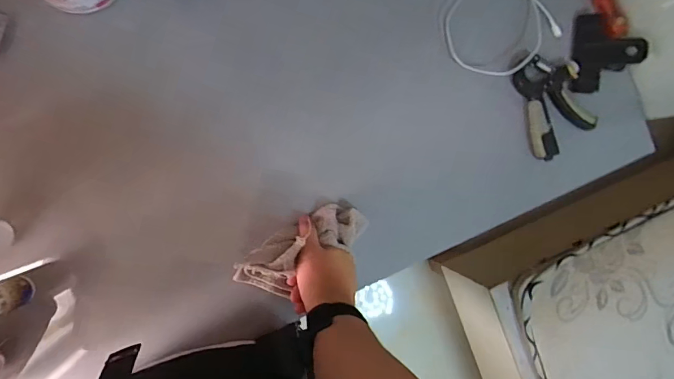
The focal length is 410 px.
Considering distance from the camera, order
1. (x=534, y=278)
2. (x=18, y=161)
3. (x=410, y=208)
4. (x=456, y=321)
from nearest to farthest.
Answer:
(x=18, y=161) < (x=410, y=208) < (x=534, y=278) < (x=456, y=321)

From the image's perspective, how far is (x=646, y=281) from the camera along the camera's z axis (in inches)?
40.56

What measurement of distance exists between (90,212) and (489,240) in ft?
3.535

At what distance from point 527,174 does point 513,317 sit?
49.8 centimetres

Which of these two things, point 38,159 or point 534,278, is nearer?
point 38,159

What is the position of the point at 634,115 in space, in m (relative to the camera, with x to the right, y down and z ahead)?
(0.474, -0.118, 0.654)

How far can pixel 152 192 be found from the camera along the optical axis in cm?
55.5

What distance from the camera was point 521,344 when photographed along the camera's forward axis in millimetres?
1008

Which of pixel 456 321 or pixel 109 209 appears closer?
pixel 109 209

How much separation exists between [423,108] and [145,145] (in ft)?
1.588

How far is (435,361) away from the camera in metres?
1.478

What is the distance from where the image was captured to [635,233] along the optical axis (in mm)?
1073

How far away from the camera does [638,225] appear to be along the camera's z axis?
1.057 metres

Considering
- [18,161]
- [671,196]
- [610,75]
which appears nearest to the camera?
[18,161]

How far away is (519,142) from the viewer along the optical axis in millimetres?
653

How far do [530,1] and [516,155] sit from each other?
0.778 ft

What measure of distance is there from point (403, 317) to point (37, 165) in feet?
4.499

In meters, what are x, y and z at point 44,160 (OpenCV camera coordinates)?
(-0.375, -0.037, 0.527)

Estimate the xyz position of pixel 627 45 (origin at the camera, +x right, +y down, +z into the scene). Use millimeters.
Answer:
(448, -222, 634)

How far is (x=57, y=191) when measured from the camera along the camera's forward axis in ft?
1.750

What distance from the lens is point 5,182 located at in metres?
0.516

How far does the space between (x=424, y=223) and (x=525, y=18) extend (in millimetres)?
385
